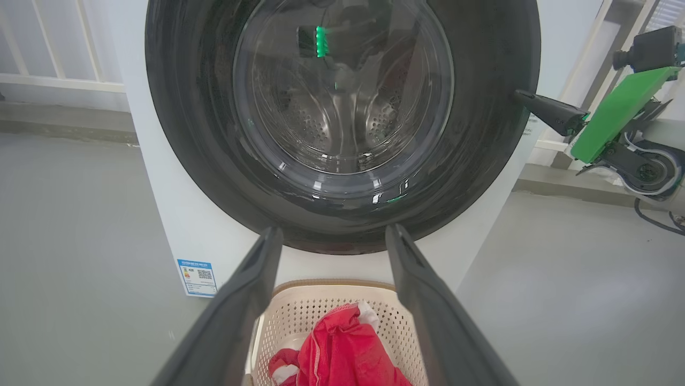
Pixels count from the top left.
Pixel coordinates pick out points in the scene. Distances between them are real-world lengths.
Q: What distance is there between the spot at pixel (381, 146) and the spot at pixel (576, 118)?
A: About 23.9 cm
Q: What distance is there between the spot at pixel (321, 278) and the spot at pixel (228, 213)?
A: About 22.7 cm
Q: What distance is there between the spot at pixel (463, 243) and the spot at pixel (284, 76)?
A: About 41.3 cm
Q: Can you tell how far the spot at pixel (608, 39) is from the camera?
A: About 111.8 cm
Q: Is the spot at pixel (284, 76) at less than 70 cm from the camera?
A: Yes
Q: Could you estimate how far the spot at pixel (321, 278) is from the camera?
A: About 52.0 cm
